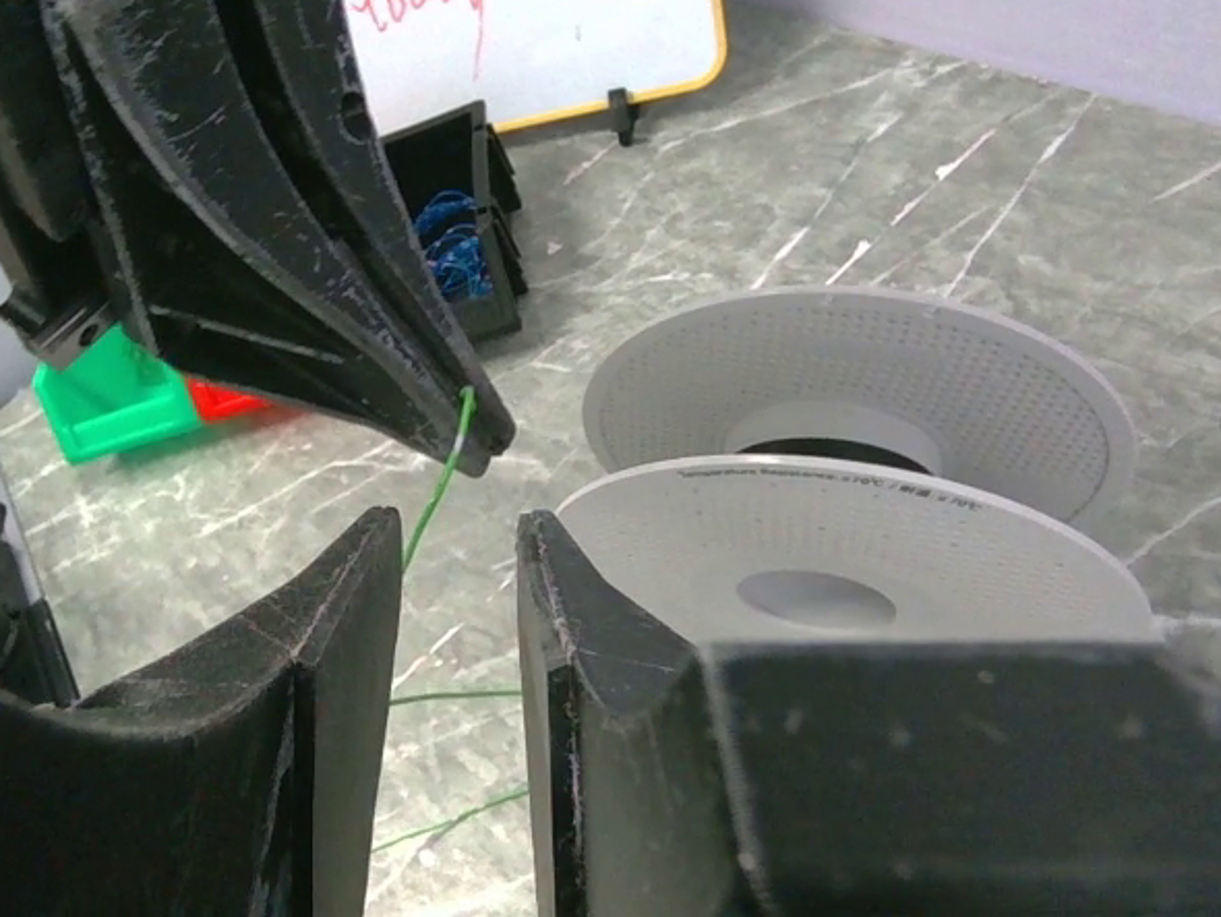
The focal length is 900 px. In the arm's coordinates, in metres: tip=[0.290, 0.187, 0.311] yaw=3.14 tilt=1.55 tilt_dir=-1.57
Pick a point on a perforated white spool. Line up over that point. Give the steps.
Perforated white spool: pixel (895, 369)
Where the gripper would land: (751, 889)
Offset right in the picture ≈ 0.095 m
Offset up in the picture ≈ 0.120 m
Picture right, in the arm's axes = (cos(yaw), sin(yaw)) = (cos(3.14), sin(3.14)) = (-1.000, 0.002)
Picture up, in the arm's axes = (-sin(yaw), cos(yaw)) = (-0.002, -1.000)
Move = offset right × picture right + offset up × picture up = 0.095 × (-1.000, 0.002) + 0.120 × (-0.002, -1.000) = (-0.095, -0.120) m
Target = tip + move = (0.290, 0.187) + (-0.095, -0.120) = (0.195, 0.067) m
Length of the move = √((-0.095)² + (-0.120)²) = 0.153 m
Lined up already (within 0.02 m)? 0.153 ≥ 0.02, so no
